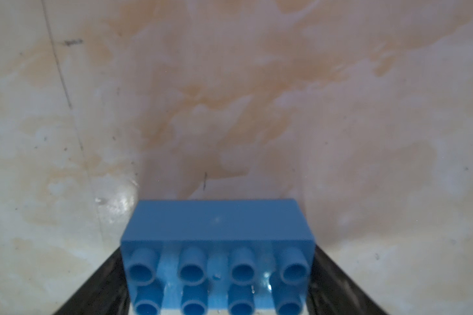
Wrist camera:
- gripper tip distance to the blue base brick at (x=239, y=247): 2.8 cm
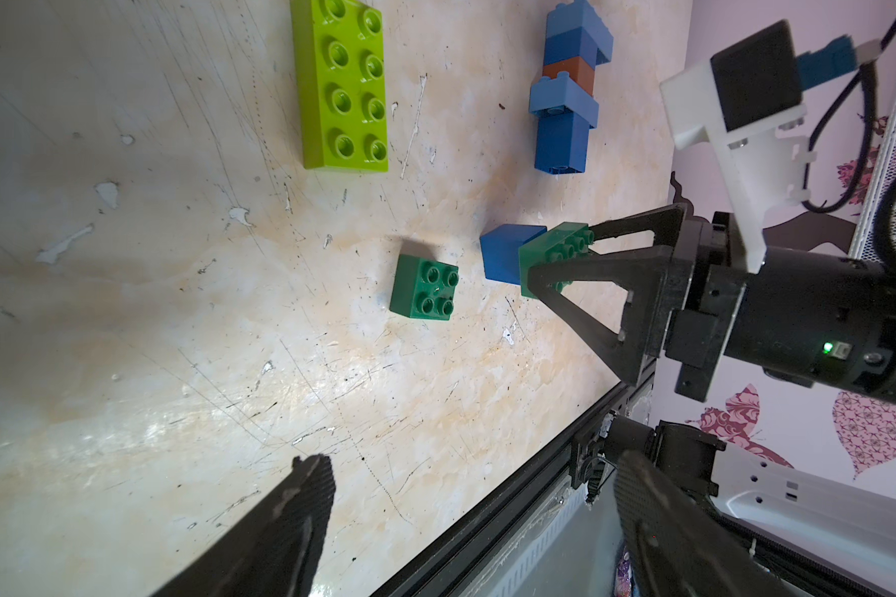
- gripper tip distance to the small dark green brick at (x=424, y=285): 10.7 cm
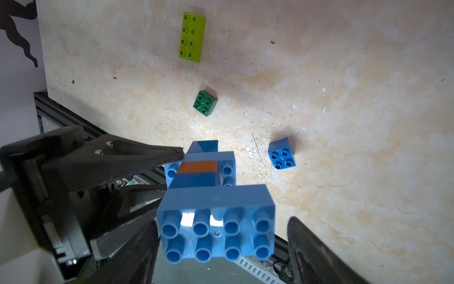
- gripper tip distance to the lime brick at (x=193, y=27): 26.6 cm
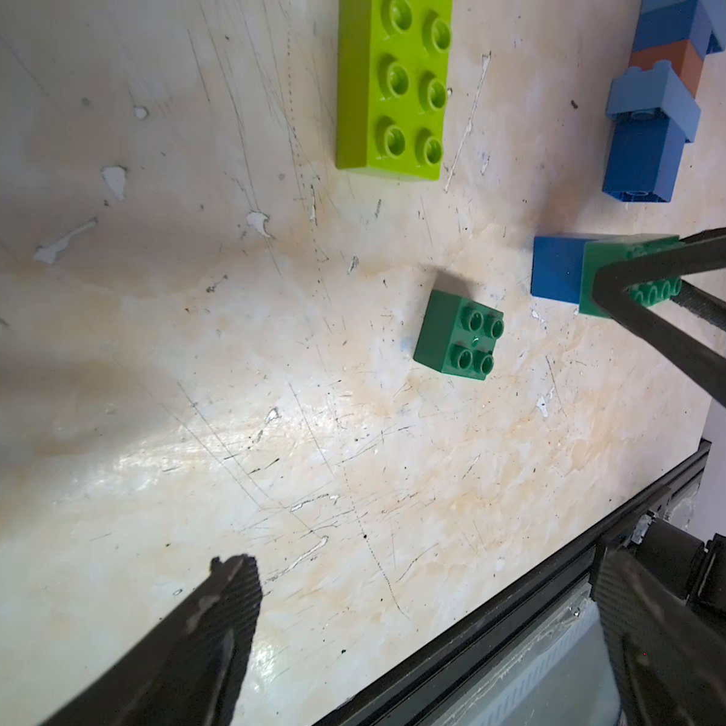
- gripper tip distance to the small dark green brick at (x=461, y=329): 9.9 cm
